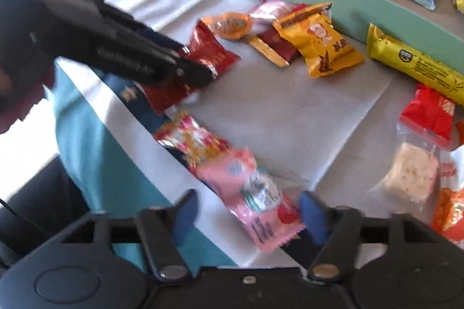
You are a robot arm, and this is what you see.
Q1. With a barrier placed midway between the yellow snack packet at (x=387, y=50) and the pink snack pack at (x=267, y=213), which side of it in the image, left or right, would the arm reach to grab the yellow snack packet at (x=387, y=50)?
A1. Right

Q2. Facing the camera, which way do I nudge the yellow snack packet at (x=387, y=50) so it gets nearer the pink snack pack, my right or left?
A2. Right

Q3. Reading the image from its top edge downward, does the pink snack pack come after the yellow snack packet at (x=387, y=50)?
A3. Yes

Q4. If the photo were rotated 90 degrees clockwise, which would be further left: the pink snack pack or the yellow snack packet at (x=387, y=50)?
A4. The pink snack pack

